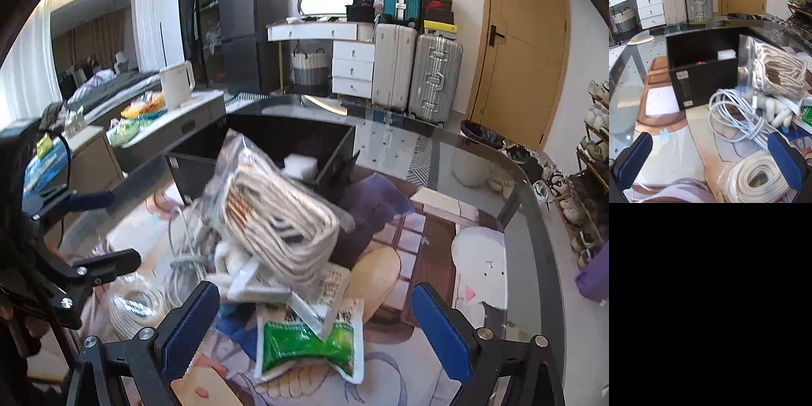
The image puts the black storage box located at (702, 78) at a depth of 0.171 meters.
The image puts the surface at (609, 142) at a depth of 0.166 meters.
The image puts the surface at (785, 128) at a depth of 0.165 meters.
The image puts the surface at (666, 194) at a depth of 0.122 meters.
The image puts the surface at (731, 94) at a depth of 0.172 meters.
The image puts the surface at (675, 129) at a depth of 0.180 meters.
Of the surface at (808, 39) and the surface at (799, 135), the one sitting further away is the surface at (808, 39).
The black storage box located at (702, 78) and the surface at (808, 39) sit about 1.795 meters from each other.
